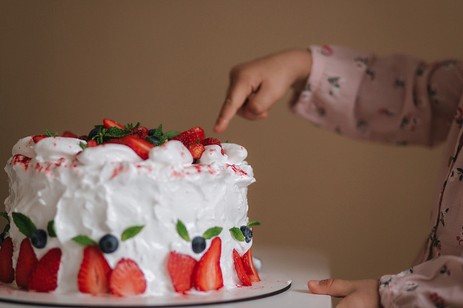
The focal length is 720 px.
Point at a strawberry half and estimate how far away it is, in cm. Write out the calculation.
Pixel: (209, 268)
Endpoints: (204, 290), (217, 237)
Apparent size = √((217 - 204)² + (290 - 237)²) = 55 px
Real size ≈ 4.1 cm
Distance from the camera = focal length × real size / apparent size = 720 × 4.1 / 55 = 53.7 cm
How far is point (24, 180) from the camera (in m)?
0.545
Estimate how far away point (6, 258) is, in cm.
55.2
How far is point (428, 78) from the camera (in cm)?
73.6
